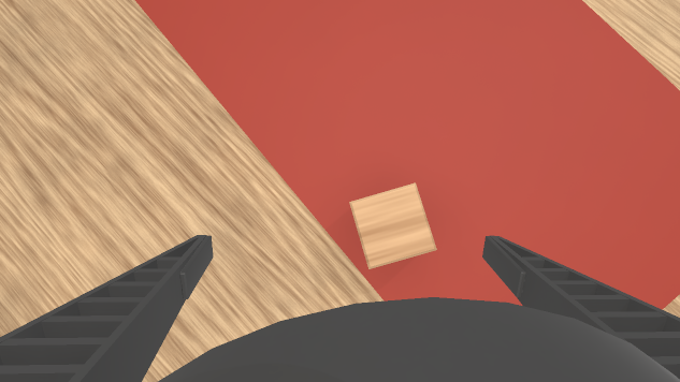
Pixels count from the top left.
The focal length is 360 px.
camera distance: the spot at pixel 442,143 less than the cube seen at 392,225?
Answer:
No
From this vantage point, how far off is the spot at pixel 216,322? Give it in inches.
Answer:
Approximately 9.0 inches
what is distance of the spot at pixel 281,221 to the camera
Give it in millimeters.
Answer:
Approximately 234 millimeters
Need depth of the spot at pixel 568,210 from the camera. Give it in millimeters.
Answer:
Approximately 222 millimeters
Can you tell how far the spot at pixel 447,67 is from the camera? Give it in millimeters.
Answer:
Approximately 239 millimeters
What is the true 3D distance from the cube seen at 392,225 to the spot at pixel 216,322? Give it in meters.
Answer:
Approximately 0.129 meters
